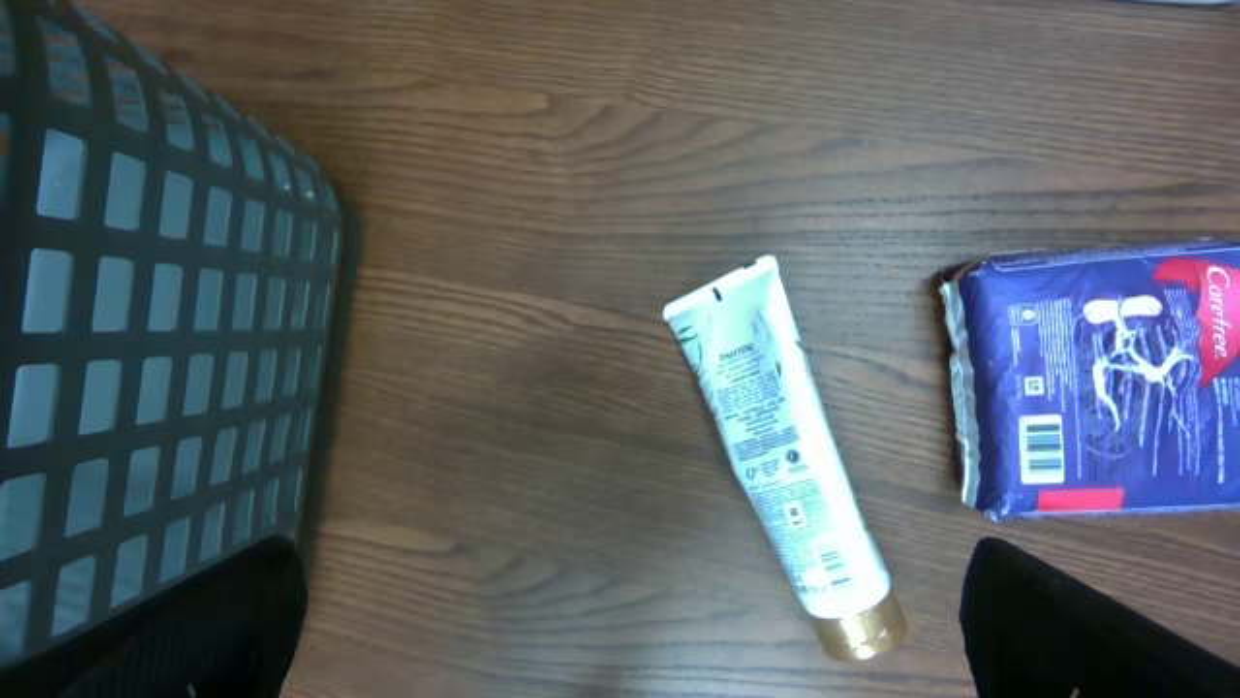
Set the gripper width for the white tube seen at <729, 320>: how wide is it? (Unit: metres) Approximately 0.054 m
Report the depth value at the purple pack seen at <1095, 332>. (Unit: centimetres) Approximately 29.0 cm
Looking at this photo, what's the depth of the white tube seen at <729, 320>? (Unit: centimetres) Approximately 34.7 cm
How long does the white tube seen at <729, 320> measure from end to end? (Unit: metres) Approximately 0.211 m
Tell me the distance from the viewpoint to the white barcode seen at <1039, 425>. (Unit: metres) Approximately 0.298 m
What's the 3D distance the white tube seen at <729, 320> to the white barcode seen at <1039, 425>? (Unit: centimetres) Approximately 15.8 cm
